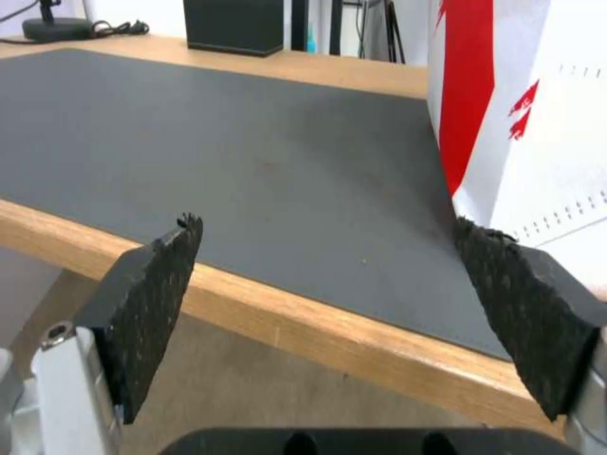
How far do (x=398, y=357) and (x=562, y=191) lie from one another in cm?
12.6

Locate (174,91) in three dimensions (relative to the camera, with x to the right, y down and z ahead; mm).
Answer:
(-210, -165, 497)

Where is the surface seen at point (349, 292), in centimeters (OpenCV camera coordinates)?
(3.1, 3.3, 20.7)

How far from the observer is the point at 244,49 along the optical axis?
700mm

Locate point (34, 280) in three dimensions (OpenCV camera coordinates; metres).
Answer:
(-1.074, 0.159, 1.214)

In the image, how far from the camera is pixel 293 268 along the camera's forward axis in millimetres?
222

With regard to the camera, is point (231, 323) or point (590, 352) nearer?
point (590, 352)

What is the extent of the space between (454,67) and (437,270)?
11.2 centimetres

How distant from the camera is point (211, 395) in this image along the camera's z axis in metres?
1.00

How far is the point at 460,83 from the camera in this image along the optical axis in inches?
8.59

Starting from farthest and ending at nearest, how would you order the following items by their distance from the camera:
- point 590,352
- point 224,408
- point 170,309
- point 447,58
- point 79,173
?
1. point 224,408
2. point 79,173
3. point 447,58
4. point 170,309
5. point 590,352

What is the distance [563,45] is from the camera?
0.523 ft

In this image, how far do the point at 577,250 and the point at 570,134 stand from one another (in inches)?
2.35

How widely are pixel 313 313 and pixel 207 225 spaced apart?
0.372 feet

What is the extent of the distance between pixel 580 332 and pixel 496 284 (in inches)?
1.21

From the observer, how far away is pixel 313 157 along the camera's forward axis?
0.35 metres

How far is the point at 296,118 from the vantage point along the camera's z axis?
0.43m

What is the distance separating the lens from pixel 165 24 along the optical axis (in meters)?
0.87

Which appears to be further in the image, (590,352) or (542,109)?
(542,109)

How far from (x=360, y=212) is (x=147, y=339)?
20.9 centimetres

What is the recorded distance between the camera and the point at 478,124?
204mm

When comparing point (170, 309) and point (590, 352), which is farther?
point (170, 309)

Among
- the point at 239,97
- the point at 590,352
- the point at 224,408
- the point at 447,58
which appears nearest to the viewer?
the point at 590,352
